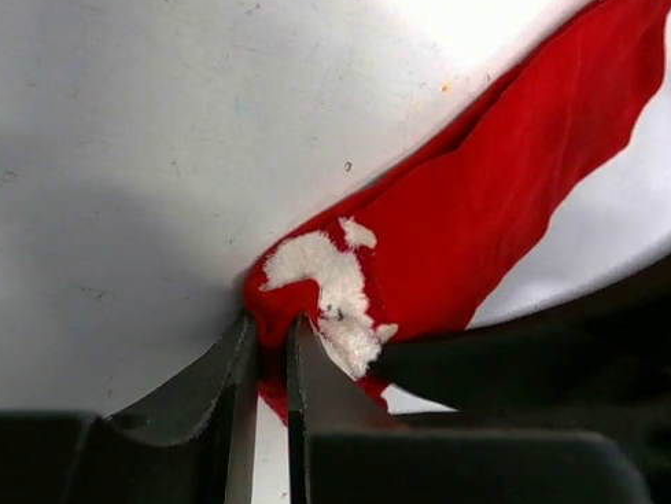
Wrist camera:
- camera depth of the surface at 655,216: 36.5 cm
- camera range to the surface at 390,192: 16.6 cm
- which nearer the surface at 222,427 or the surface at 516,72: the surface at 222,427
